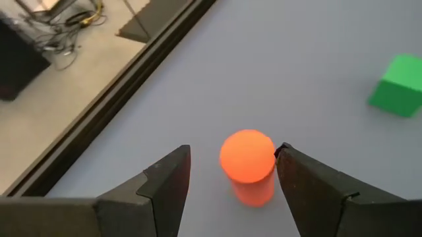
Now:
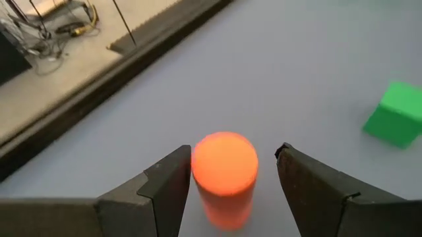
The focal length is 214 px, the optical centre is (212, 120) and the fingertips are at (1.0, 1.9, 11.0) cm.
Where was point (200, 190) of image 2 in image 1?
[230, 179]
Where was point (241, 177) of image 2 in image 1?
[261, 167]
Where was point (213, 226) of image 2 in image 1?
[244, 205]
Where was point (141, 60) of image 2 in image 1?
[156, 55]
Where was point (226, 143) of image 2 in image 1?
[246, 138]
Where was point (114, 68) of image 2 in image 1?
[134, 65]
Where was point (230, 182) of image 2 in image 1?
[253, 172]
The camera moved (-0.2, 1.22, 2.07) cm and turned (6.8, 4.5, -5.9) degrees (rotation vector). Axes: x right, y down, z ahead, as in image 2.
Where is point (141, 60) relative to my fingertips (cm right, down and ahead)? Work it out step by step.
In image 1: (156, 55)
Lens distortion: small
With the camera's turn undone = (156, 55) rotated by (-6.8, -4.5, 5.9) degrees = (145, 75)
Shift in y = 75 - 60 = 15 px
Pixels from centre = 75 - 120 = -45 px
Depth = (focal length * move down - pixels from centre * move ahead) / shift = (214 * 1.22 - (-45) * 2.07) / 15 = (261.08 - (-93.15)) / 15 = 354.23 / 15 = 23.6 cm
Right of the camera = (x - centre x) * depth / focal length = (141 - 212) * 23.6 / 214 = -7.8 cm
Down from the camera = (y - centre y) * depth / focal length = (60 - 120) * 23.6 / 214 = -6.6 cm
From the fingertips = (right, down, depth) - fingertips = (-7.8, -6.6, 23.6) - (1.0, 1.9, 11.0) = (-8.8, -8.5, 12.6) cm
If I closed now, would that point be between the fingertips? no
